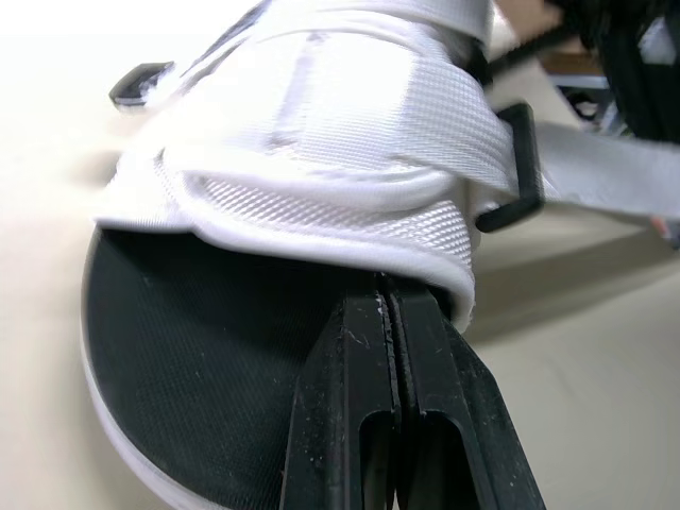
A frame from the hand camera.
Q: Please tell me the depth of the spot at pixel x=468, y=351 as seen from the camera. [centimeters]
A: 6.8 cm
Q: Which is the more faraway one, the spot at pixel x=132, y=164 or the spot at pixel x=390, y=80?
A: the spot at pixel x=132, y=164
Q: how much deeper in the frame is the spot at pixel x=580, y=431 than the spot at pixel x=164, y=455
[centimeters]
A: 2.5 cm
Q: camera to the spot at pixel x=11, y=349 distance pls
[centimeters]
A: 10.7 cm
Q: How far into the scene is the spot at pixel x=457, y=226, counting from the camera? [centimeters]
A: 8.9 cm
